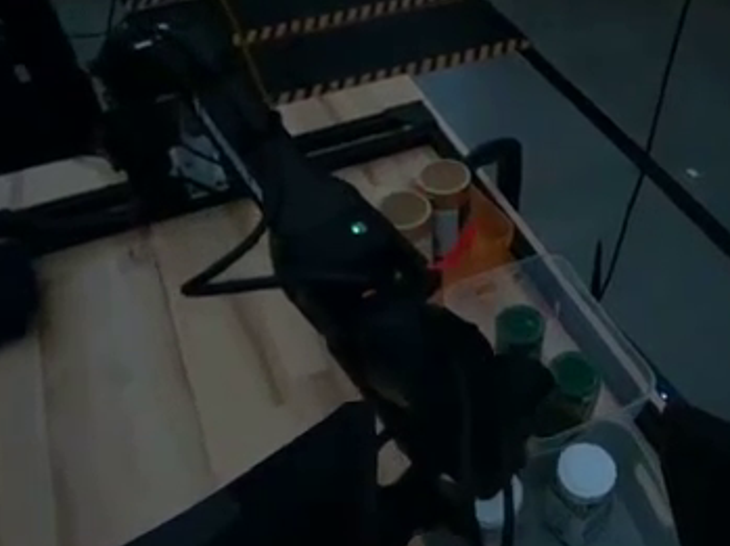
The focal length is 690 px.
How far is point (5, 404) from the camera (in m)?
0.678
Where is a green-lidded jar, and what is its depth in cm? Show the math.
Position in the image: (569, 404)
Edges: (563, 430), (579, 354)
Size in pixels = √((579 - 563)² + (430 - 354)²) = 78 px
Real size ≈ 7.1 cm
Depth = focal length × real size / size in pixels = 690 × 7.1 / 78 = 62.8 cm
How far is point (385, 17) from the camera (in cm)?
287.9
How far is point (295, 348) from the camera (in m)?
0.732
